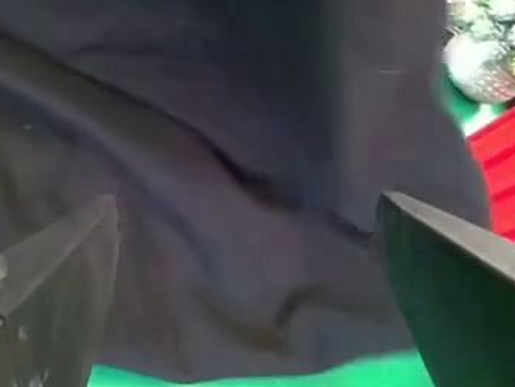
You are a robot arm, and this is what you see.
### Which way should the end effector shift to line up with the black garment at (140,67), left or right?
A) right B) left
B

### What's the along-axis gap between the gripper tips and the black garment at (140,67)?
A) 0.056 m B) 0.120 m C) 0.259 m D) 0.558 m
B

